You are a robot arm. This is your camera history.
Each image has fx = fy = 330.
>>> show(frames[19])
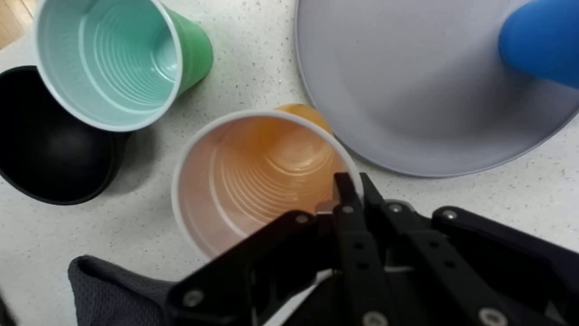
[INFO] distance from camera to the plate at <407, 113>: 30.9 centimeters
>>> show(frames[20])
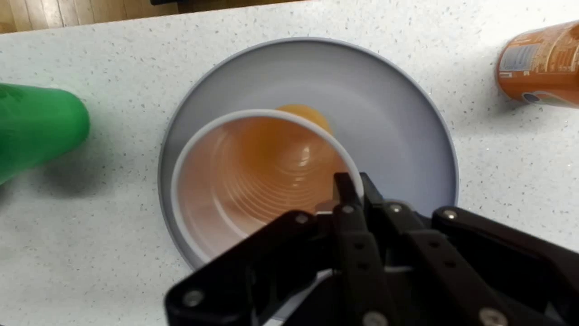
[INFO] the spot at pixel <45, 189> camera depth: 33.2 centimeters
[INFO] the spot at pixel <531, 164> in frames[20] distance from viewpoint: 28.8 centimeters
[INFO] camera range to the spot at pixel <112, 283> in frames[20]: 35.2 centimeters
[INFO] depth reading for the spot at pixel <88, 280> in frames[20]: 35.4 centimeters
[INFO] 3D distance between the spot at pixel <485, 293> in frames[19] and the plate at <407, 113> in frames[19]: 25.3 centimeters
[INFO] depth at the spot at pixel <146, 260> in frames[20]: 34.2 centimeters
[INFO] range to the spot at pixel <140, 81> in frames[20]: 29.8 centimeters
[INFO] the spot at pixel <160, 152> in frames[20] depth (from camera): 29.4 centimeters
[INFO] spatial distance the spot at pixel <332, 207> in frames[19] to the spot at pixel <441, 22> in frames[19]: 23.0 centimeters
